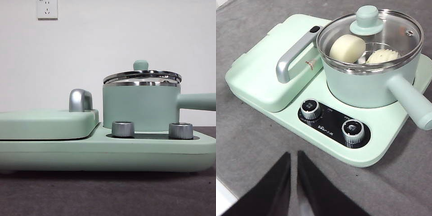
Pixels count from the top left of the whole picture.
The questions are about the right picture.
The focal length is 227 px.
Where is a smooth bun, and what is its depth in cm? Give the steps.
Pixel: (347, 47)
Edges: (333, 42), (362, 55)
Apparent size = sqrt((362 - 333)^2 + (55 - 42)^2) = 32 px
Real size ≈ 5.6 cm
Depth = focal length * real size / apparent size = 227 * 5.6 / 32 = 39.7 cm
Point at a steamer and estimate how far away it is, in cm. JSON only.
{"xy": [370, 84], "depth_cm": 33.7}
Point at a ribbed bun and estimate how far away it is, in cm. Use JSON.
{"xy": [384, 56], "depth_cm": 35.9}
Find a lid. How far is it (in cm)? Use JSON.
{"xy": [370, 31], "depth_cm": 33.8}
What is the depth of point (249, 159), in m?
0.442
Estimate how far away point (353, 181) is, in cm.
36.9
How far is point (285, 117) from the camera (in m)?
0.414
